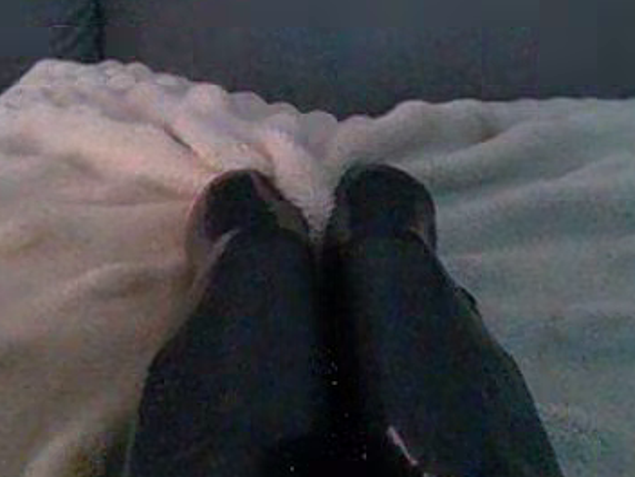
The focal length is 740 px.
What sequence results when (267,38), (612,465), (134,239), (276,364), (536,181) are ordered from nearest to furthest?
(276,364) < (612,465) < (134,239) < (536,181) < (267,38)

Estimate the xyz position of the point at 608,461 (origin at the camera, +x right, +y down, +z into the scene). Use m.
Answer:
(0.031, 0.024, 0.084)

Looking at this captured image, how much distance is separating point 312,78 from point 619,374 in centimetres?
53.9

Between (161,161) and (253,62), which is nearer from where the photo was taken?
(161,161)

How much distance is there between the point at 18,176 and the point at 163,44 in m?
0.503

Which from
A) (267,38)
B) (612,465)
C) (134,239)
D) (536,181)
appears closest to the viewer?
(612,465)

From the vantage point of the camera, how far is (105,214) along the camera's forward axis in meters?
0.111

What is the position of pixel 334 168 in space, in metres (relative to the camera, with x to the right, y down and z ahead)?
(0.002, -0.010, 0.108)

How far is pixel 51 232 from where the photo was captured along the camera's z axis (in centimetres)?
10.5

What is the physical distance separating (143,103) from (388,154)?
4.9 centimetres

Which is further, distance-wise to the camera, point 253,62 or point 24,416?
point 253,62

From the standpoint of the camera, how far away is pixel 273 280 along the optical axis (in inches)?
2.78

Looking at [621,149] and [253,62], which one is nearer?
[621,149]

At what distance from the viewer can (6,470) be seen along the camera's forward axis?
74 mm

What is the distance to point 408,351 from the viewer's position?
0.064 metres

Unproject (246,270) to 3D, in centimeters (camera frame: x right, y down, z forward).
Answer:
(-0.7, 0.3, 7.2)

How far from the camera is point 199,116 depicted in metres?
0.128

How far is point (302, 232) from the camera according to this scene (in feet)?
0.275

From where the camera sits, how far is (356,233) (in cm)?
8.2

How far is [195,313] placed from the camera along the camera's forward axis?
6.8 centimetres

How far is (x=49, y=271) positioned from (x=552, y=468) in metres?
0.067

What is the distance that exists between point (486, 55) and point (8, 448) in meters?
0.601
